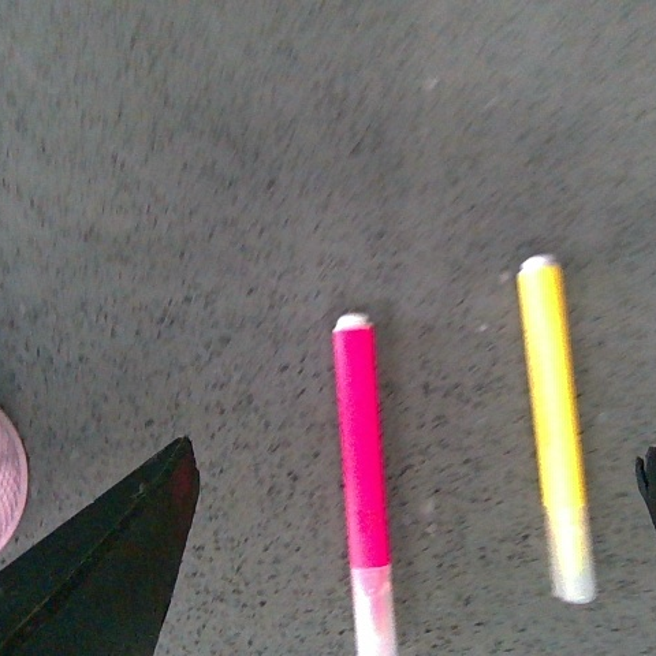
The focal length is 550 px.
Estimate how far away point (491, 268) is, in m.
0.22
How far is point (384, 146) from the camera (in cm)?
23.1
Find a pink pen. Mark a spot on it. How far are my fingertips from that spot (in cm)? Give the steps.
Where the fingertips would meet: at (407, 457), depth ~ 10.0 cm
Pink pen: at (354, 331), depth ~ 21.1 cm
Ahead = object depth - fingertip depth = 21.1 - 10.0 = 11.1 cm
Right of the fingertips ~ -1.2 cm
Down from the fingertips ~ -2.4 cm
Total distance = sqrt(ahead**2 + right**2 + down**2) = sqrt(11.1**2 + (-1.2)**2 + (-2.4)**2) = 11.4 cm
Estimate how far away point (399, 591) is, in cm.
21.5
